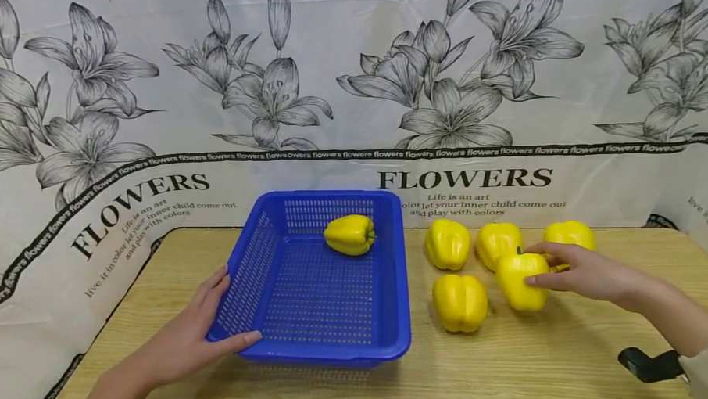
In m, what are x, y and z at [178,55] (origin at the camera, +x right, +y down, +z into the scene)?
(-0.265, -0.241, 0.542)

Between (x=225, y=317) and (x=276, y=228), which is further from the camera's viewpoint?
(x=276, y=228)

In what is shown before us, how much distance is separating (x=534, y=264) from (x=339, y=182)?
13.44 inches

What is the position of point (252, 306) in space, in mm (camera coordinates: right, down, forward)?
(-160, 187, 594)

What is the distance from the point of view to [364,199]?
0.716 m

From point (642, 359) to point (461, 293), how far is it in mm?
199

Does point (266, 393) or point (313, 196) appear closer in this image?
point (266, 393)

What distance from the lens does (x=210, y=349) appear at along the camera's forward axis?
43.5 cm

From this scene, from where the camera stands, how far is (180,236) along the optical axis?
77.6 cm

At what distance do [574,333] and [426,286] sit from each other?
0.213 metres

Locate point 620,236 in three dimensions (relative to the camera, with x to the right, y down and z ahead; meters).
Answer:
(0.480, 0.074, 0.715)

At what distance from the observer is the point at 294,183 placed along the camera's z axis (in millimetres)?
698

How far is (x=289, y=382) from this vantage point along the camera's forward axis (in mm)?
518

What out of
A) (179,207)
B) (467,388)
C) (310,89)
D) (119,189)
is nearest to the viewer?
(467,388)

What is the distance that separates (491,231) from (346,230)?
0.806 feet

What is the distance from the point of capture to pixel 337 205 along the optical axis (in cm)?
73.4

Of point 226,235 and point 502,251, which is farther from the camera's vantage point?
point 226,235

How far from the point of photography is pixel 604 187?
68.7 centimetres

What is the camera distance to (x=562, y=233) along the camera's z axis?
65.5cm

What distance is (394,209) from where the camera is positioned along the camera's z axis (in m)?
0.655

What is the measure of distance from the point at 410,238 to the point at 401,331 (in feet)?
0.984

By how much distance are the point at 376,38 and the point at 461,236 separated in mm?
384

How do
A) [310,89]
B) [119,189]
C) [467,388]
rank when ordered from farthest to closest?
1. [119,189]
2. [310,89]
3. [467,388]
